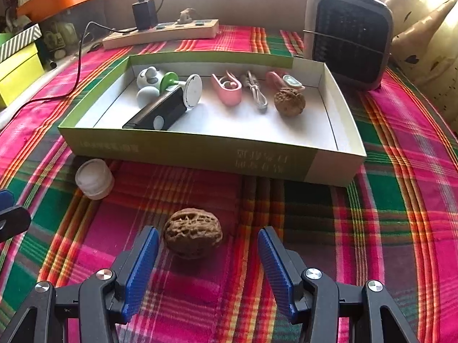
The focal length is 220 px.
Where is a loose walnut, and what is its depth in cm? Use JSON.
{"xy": [192, 233], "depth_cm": 10.6}
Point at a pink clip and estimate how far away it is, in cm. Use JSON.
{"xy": [228, 89], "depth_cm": 21.7}
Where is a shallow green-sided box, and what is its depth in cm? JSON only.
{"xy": [194, 150], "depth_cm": 14.5}
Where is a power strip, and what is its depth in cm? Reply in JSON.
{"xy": [165, 31], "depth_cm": 36.6}
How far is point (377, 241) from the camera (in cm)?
11.3
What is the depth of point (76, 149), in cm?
17.7
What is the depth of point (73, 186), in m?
0.162
